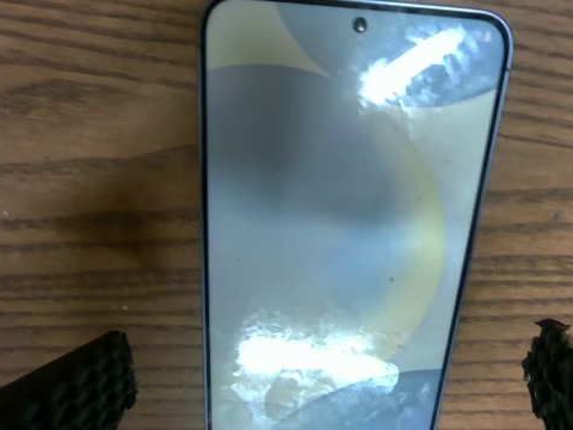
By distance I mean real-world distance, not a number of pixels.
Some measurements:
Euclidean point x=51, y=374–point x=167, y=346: 58 mm
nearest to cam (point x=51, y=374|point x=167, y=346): Point x=51, y=374
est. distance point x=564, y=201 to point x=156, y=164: 119 mm
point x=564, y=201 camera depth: 109 mm
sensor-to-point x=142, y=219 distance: 115 mm
